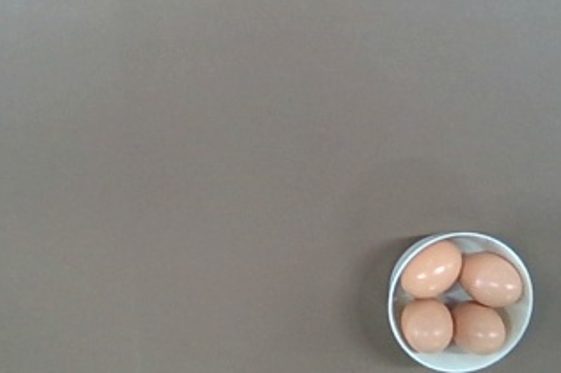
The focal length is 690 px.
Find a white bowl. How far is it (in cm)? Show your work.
Location: (453, 361)
Endpoints: (387, 302), (531, 302)
Size in pixels = 531 - 387 = 144 px
Real size ≈ 12.2 cm
Depth = focal length × real size / size in pixels = 690 × 12.2 / 144 = 58.5 cm
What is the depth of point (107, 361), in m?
0.609
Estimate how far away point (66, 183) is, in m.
0.586
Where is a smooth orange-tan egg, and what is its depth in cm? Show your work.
Location: (434, 269)
Endpoints: (407, 292), (459, 249)
Size in pixels = √((459 - 407)² + (292 - 249)²) = 67 px
Real size ≈ 5.5 cm
Depth = focal length × real size / size in pixels = 690 × 5.5 / 67 = 56.6 cm
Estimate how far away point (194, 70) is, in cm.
57.4
